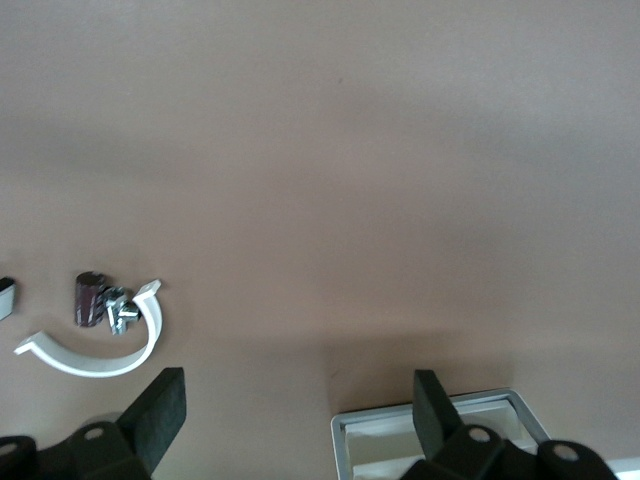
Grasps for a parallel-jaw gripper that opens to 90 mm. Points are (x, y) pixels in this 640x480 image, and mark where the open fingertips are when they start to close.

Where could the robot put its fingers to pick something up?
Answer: [[122, 342], [149, 369]]

